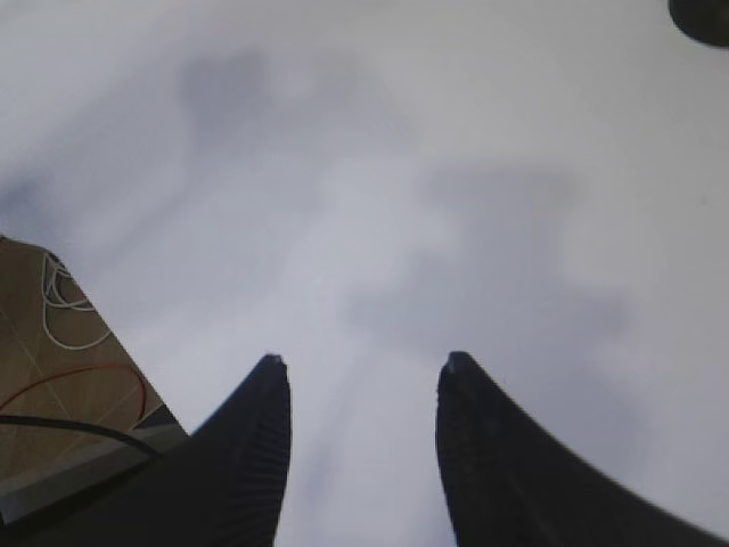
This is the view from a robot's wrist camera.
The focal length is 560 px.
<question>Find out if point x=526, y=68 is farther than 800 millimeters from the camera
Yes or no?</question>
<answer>No.</answer>
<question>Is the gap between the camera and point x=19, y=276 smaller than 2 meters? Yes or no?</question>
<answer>Yes.</answer>
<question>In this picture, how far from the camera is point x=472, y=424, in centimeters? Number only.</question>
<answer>9.1</answer>
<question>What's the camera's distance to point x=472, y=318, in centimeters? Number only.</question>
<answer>35.4</answer>
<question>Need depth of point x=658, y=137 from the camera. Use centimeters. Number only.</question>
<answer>38.0</answer>
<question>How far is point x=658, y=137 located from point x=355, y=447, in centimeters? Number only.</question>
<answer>28.5</answer>
